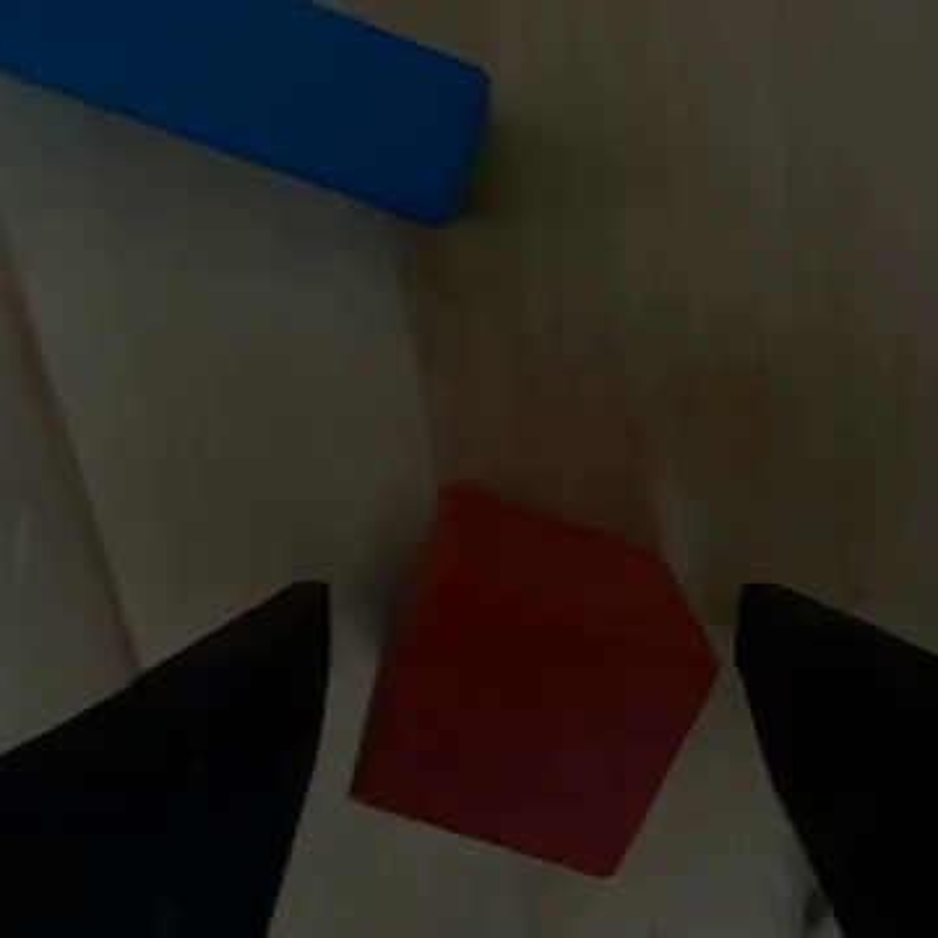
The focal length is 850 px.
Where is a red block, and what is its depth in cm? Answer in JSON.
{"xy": [548, 673], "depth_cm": 8.5}
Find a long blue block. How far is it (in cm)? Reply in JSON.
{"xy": [282, 82], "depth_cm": 7.0}
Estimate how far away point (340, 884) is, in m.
0.130
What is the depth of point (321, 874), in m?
0.129
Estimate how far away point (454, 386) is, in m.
0.107
